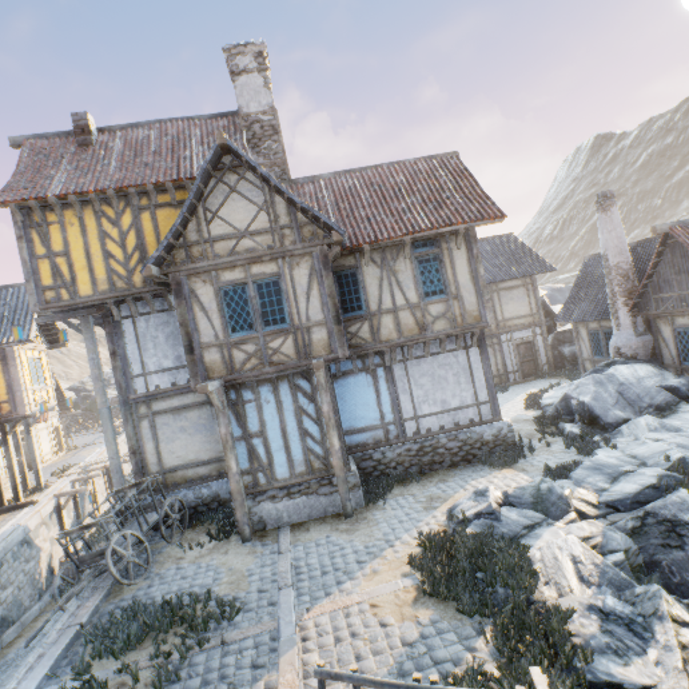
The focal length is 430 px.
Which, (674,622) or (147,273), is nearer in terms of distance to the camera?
(674,622)

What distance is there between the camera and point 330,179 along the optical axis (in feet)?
46.6

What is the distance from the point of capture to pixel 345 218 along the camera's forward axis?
12831mm

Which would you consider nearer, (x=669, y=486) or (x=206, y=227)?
(x=669, y=486)

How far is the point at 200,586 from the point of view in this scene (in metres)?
9.13

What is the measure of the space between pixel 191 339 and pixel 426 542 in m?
7.29

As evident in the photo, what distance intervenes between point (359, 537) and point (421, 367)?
536 cm

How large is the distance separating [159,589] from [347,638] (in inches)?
193

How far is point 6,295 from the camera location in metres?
19.9

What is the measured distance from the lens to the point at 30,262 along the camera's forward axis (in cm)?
1199

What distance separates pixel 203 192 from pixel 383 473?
30.6 ft

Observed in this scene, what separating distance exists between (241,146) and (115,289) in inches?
231

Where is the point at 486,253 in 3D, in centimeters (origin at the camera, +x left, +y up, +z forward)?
(-864, 560, 2571)

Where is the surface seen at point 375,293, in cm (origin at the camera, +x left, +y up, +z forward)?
(-92, 153, 1246)

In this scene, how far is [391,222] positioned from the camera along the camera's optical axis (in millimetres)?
12464

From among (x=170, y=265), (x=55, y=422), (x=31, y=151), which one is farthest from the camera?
(x=55, y=422)

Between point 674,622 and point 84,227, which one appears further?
point 84,227

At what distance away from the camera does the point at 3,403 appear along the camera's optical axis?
60.2ft

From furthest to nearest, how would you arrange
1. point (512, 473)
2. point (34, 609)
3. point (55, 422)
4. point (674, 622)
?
point (55, 422) > point (34, 609) > point (512, 473) > point (674, 622)

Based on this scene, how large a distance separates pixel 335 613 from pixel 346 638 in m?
0.68

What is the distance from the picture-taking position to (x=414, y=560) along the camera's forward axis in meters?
8.10

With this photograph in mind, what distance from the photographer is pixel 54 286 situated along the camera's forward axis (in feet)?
39.7

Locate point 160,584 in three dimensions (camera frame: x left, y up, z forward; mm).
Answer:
(4041, -5259, 9599)
